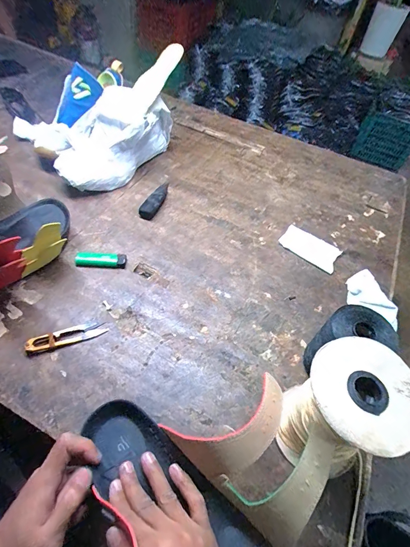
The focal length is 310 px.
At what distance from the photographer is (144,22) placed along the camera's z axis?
1.62 meters

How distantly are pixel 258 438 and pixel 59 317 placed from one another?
0.32 metres

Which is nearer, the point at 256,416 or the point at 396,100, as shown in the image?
the point at 256,416

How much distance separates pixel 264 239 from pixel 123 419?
1.291 ft

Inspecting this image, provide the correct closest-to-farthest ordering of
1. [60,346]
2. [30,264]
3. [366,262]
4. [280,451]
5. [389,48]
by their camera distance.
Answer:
1. [280,451]
2. [60,346]
3. [30,264]
4. [366,262]
5. [389,48]

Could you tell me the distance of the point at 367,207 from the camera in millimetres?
679

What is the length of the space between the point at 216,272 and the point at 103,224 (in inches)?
9.02

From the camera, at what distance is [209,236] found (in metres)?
0.58

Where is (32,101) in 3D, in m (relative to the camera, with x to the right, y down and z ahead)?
(-0.492, -0.491, 0.882)

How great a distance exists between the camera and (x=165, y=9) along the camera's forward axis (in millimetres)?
1532

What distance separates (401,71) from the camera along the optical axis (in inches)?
80.89

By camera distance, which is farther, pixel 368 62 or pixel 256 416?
pixel 368 62

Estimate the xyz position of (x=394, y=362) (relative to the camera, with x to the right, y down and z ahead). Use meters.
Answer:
(0.186, 0.087, 0.303)

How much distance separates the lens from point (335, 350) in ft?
1.01

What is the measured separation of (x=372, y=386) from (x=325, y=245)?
0.35 meters

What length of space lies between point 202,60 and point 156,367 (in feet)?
6.53

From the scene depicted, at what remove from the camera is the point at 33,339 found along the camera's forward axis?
0.41 metres

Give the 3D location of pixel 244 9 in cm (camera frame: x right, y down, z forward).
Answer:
(24.3, -160.8, 188.0)

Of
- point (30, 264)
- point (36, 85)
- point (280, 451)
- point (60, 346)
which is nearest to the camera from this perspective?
point (280, 451)

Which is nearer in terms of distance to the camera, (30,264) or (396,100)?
(30,264)

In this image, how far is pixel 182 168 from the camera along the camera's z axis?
71.0cm

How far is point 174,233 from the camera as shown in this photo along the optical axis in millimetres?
577

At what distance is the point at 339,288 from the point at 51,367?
1.510 feet
